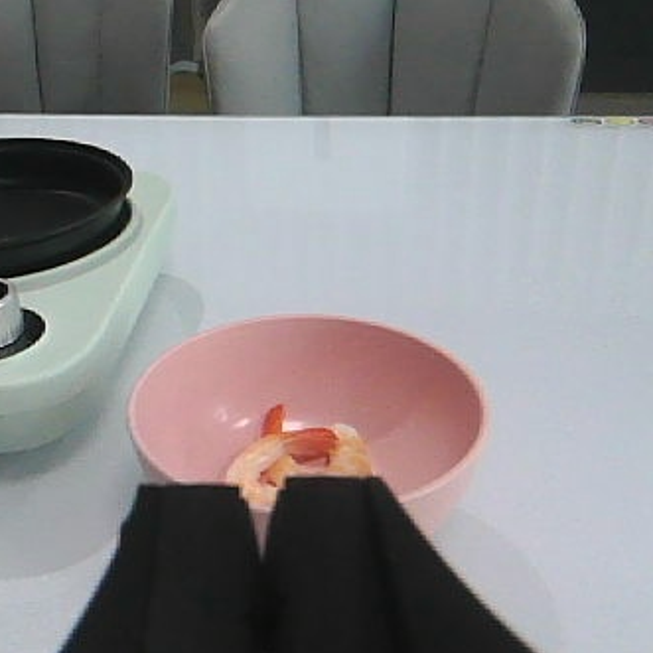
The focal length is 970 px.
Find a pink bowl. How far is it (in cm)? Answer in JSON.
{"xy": [373, 377], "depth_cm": 40.7}
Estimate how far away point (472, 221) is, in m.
0.66
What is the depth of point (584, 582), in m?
0.35
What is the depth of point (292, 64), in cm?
128.8
